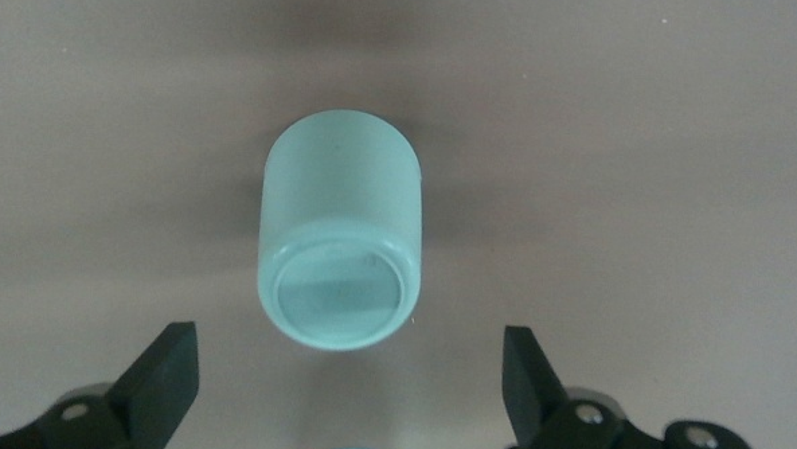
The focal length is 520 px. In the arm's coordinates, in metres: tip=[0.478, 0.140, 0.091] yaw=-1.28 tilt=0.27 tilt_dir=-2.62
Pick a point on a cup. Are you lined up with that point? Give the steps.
Cup: pixel (343, 229)
Spot straight below the gripper: (355, 302)
Gap right in the image ~ -0.003 m
Gap up in the image ~ 0.029 m
Image right, in the arm's axes = (cos(yaw), sin(yaw)) = (cos(-1.28), sin(-1.28)) = (0.287, -0.958)
Image up, in the arm's axes = (-sin(yaw), cos(yaw)) = (0.958, 0.287)
Move = gap right * image right + gap up * image up = -0.003 * (0.287, -0.958) + 0.029 * (0.958, 0.287) = (0.027, 0.011) m
Target = tip + move = (0.478, 0.140) + (0.027, 0.011) = (0.505, 0.151) m
Distance to move = sqrt(0.027**2 + 0.011**2) = 0.029 m
Lined up (within 0.02 m)? 0.029 >= 0.02, so no
